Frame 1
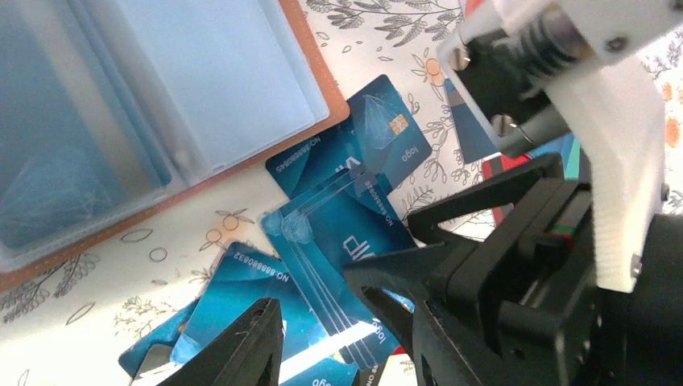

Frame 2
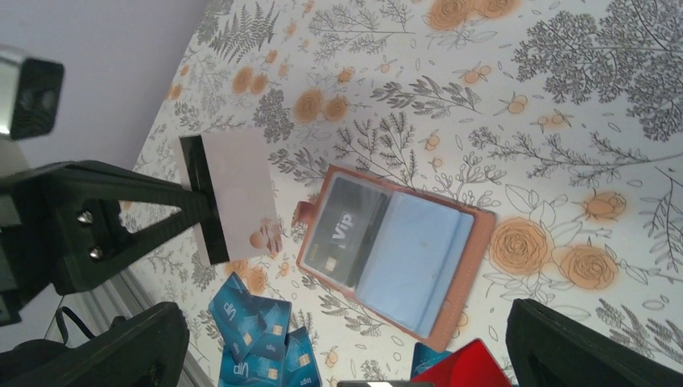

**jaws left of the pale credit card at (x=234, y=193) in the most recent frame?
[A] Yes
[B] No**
B

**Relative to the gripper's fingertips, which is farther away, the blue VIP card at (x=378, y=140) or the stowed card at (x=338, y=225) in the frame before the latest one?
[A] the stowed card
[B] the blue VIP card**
B

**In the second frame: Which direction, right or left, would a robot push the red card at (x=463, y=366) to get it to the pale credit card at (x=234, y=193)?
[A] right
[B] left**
B

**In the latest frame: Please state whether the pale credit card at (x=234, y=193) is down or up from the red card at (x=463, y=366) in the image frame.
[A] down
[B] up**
B

